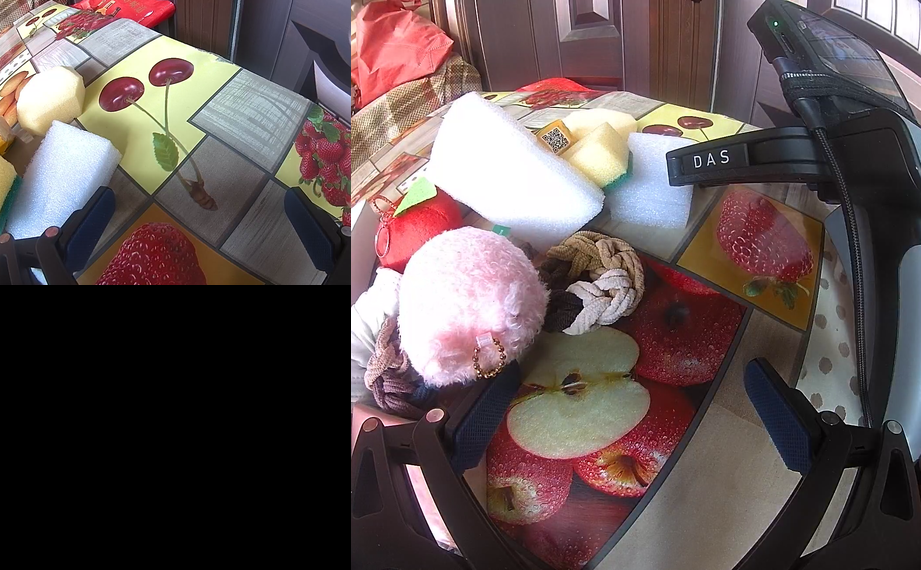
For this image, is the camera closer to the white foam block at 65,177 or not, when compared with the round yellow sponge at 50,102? Yes.
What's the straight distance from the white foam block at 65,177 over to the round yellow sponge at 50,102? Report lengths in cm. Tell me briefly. Roughly 6.8 cm.
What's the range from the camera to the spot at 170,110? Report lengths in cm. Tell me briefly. Roughly 14.5 cm.
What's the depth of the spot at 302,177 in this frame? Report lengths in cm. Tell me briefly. Roughly 10.7 cm from the viewpoint.
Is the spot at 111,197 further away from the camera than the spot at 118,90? No.
